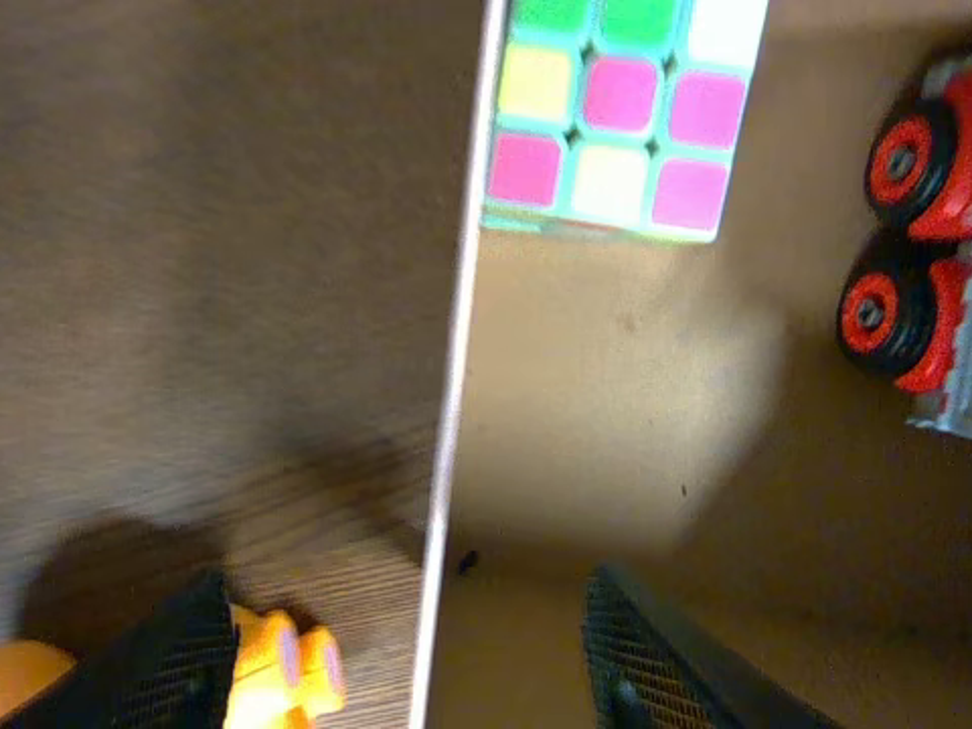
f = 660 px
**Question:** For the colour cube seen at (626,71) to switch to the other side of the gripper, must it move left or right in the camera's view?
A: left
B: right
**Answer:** A

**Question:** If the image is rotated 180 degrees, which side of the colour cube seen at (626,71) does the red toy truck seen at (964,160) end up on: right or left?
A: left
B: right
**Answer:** A

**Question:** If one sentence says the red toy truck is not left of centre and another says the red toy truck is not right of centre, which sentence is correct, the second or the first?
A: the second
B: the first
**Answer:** B

